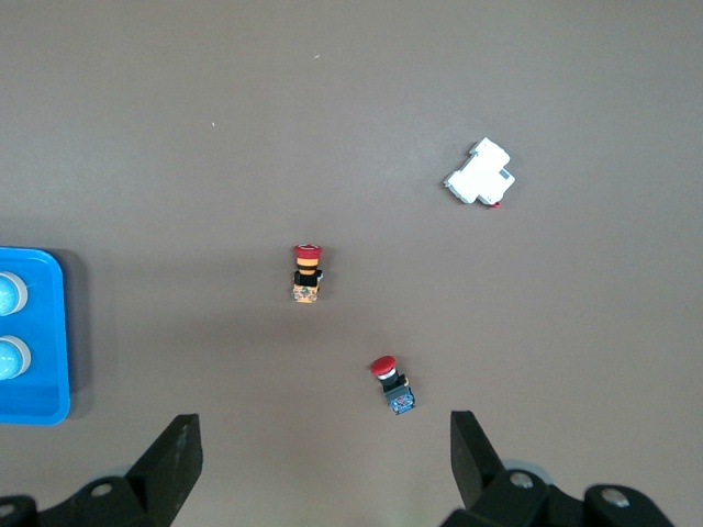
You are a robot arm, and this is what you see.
Range to point (591, 482)?
Approx. 646 millimetres
How far away does point (48, 187) sit from the point where this was shot?
Approx. 599 millimetres
How much greater is the camera distance to point (437, 501) than to point (572, 21)?
Approx. 112 millimetres
Report the depth value at point (368, 180).
Approx. 586 millimetres
What's the depth of point (441, 315) in this frame?
Approx. 612 millimetres
